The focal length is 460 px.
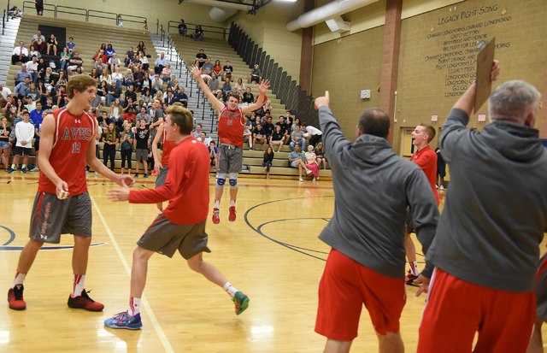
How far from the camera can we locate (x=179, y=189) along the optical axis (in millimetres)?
3400

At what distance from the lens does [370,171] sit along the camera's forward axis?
2334 millimetres

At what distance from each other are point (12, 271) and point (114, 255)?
3.65ft

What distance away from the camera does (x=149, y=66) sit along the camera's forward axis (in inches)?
866

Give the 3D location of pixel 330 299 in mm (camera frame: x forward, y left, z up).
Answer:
(2377, -293, -634)

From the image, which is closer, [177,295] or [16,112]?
[177,295]

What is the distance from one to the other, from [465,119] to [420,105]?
15.8 m

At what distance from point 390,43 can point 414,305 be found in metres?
15.5

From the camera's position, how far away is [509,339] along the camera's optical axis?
1938 mm

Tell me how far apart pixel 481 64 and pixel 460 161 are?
0.43m

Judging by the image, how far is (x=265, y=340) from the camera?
11.4 ft

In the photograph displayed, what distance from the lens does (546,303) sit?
2697 mm

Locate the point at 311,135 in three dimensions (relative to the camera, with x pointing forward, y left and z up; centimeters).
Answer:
(1906, -157, 169)

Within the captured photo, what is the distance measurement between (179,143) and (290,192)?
371 inches

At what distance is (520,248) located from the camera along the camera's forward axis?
75.7 inches

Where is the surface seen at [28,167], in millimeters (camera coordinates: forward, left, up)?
(14211, 7541, 290)

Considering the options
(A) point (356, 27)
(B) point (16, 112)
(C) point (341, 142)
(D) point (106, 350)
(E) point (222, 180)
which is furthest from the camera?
(A) point (356, 27)

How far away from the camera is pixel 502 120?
192 centimetres

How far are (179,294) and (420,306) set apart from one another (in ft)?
7.54

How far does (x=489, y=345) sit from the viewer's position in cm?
198

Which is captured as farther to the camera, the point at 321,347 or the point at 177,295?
the point at 177,295

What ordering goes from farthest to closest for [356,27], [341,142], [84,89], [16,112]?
[356,27] > [16,112] > [84,89] > [341,142]

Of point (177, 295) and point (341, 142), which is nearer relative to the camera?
point (341, 142)
